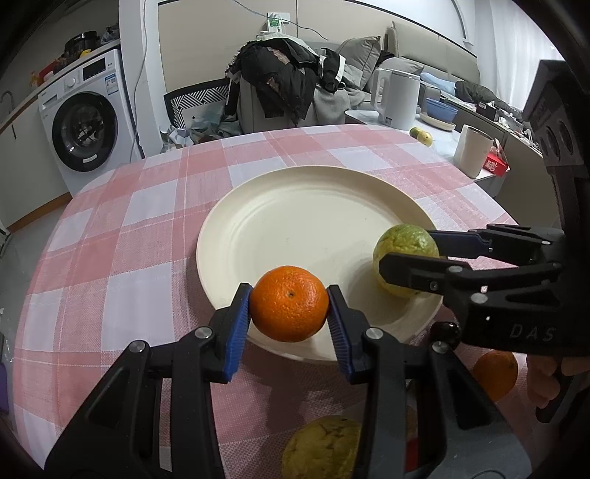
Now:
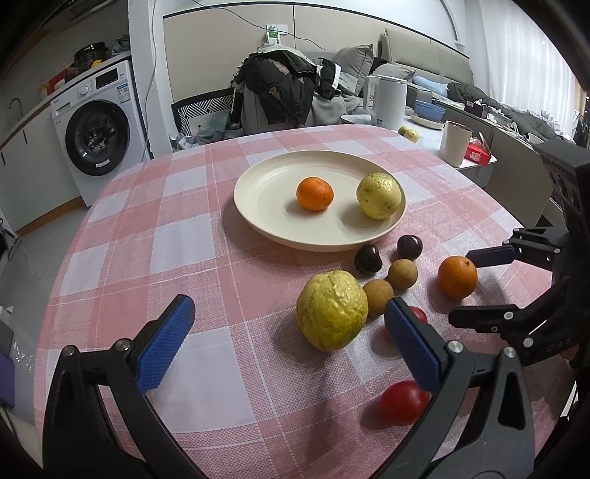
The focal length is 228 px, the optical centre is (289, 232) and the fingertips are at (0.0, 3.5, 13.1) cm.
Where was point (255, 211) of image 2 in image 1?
[230, 268]
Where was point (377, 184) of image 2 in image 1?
[407, 242]
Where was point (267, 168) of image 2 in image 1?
[251, 193]
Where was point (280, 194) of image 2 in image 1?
[269, 237]
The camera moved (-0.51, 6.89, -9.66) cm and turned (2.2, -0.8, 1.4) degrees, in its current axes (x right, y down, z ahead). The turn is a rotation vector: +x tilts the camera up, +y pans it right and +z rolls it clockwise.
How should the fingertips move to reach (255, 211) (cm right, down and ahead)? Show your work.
In image 1: (230, 268)
Lens distortion: small
Corrected for the turn = (230, 268) rotated by (-2.2, 0.8, -1.4) degrees = (234, 278)
Disparity in y = 278 - 211 = 67 px
Pixels from centre = 278 - 232 = 46 px
Depth = (focal length · move down - pixels from centre · move ahead) / disparity = (228 · 6.89 - 46 · (-9.66)) / 67 = (1570.92 - (-444.36)) / 67 = 2015.28 / 67 = 30.1 cm
Right of the camera = (x - centre x) · depth / focal length = (255 - 289) · 30.1 / 228 = -4.5 cm
Down from the camera = (y - centre y) · depth / focal length = (211 - 232) · 30.1 / 228 = -2.8 cm
From the fingertips = (right, down, depth) - fingertips = (-4.5, -2.8, 30.1) - (0.0, 3.5, 13.1) = (-4.5, -6.3, 17.0) cm
Between the fingers? no
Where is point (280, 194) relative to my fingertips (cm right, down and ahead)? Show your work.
In image 1: (269, 237)
Lens distortion: small
Corrected for the turn = (269, 237) rotated by (-2.2, 0.8, -1.4) degrees = (272, 246)
Disparity in y = 246 - 194 = 52 px
Pixels from centre = 246 - 232 = 14 px
Depth = (focal length · move down - pixels from centre · move ahead) / disparity = (228 · 6.89 - 14 · (-9.66)) / 52 = (1570.92 - (-135.24)) / 52 = 1706.16 / 52 = 32.8 cm
Right of the camera = (x - centre x) · depth / focal length = (280 - 289) · 32.8 / 228 = -1.3 cm
Down from the camera = (y - centre y) · depth / focal length = (194 - 232) · 32.8 / 228 = -5.5 cm
From the fingertips = (right, down, depth) - fingertips = (-1.3, -5.5, 32.8) - (0.0, 3.5, 13.1) = (-1.3, -9.0, 19.7) cm
Between the fingers? no
